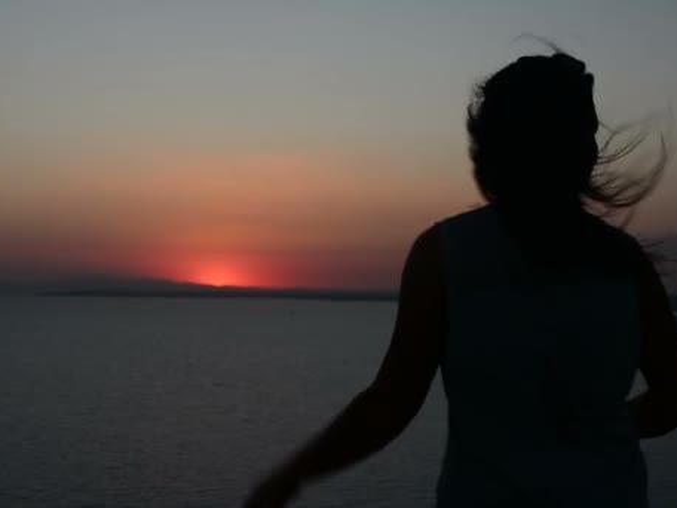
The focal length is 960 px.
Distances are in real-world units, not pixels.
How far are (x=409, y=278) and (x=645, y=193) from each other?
0.49 m

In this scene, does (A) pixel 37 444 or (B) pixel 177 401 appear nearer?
(A) pixel 37 444

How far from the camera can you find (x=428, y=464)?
134 ft

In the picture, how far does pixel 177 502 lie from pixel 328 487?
5887 mm

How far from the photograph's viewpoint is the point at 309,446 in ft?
4.78

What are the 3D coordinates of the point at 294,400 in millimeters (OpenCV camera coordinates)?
(-2973, 9950, 65677)

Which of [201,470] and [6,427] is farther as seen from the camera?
[6,427]

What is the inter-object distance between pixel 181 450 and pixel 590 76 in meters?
46.6

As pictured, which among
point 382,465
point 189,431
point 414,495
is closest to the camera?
point 414,495

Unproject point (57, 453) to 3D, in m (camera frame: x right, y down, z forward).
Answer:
(-12.94, 9.20, 44.77)

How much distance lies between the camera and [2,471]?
133 ft

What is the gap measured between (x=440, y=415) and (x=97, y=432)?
66.3ft

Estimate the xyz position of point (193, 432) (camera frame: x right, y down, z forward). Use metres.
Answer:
(-7.79, 9.64, 52.19)

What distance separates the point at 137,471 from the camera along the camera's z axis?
1611 inches

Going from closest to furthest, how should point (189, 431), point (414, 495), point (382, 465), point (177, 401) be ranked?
point (414, 495), point (382, 465), point (189, 431), point (177, 401)

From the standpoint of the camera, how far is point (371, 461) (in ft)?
138

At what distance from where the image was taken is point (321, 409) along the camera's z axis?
61.0 meters

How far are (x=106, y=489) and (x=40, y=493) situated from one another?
8.47 feet

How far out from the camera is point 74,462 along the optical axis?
139 ft

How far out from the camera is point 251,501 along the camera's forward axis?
1494 millimetres

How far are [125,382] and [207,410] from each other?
19.4 meters

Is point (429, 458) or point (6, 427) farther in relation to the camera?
point (6, 427)

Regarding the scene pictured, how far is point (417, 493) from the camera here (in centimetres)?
3481
